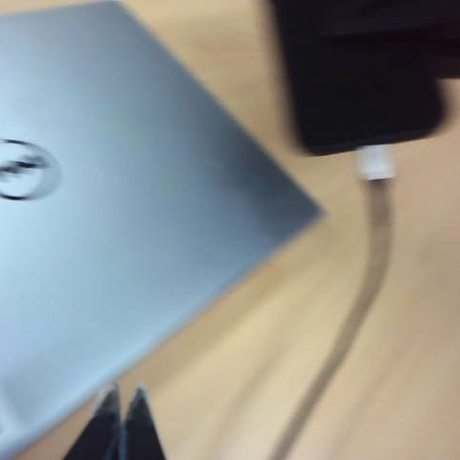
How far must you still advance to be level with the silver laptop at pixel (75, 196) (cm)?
14.6 centimetres forward.
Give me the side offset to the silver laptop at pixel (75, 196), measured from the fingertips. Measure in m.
Something like 0.041 metres left.
